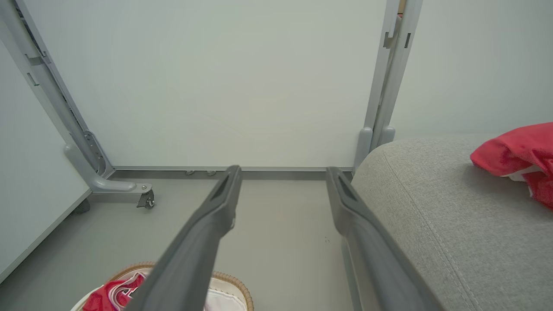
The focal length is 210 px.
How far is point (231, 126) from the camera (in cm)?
70.3
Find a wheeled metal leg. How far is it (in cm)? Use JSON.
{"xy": [102, 186], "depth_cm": 70.8}
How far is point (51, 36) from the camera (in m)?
0.569
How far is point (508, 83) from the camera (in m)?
0.566
